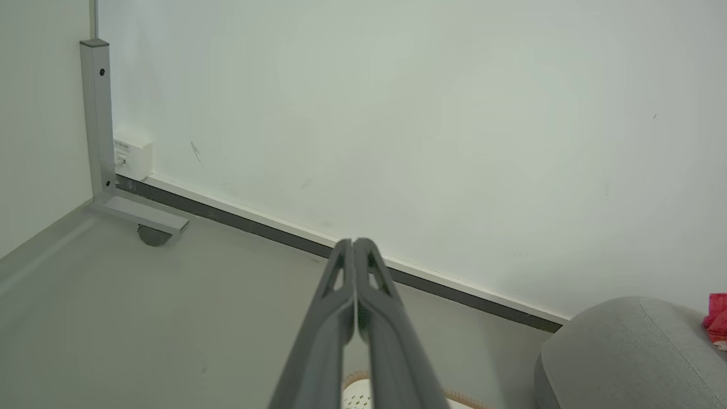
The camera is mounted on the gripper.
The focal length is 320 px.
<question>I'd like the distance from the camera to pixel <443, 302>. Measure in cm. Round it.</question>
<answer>88 cm, roughly.</answer>
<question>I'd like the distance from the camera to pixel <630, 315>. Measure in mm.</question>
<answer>It's roughly 550 mm from the lens.</answer>
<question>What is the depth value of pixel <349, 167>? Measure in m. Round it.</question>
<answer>Looks like 0.72 m.</answer>
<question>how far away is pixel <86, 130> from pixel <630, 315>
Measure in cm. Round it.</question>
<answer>I get 102 cm.</answer>
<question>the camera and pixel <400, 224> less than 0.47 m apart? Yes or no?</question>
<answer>no</answer>
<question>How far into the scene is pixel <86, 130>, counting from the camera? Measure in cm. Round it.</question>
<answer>54 cm, roughly.</answer>
